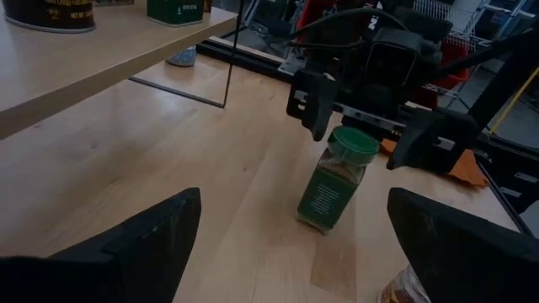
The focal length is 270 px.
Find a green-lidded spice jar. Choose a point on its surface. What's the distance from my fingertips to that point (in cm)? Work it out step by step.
Where the fingertips would meet: at (296, 202), depth ≈ 11.0 cm
Green-lidded spice jar: at (350, 151), depth ≈ 23.5 cm
Ahead = object depth - fingertip depth = 23.5 - 11.0 = 12.5 cm
Right of the fingertips ≈ 5.8 cm
Down from the fingertips ≈ -2.1 cm
Straight-line distance = √(ahead² + right² + down²) = √(12.5² + 5.8² + (-2.1)²) = 13.9 cm
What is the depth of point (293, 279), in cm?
24.6
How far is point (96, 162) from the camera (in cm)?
29.9
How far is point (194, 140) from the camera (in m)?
0.375
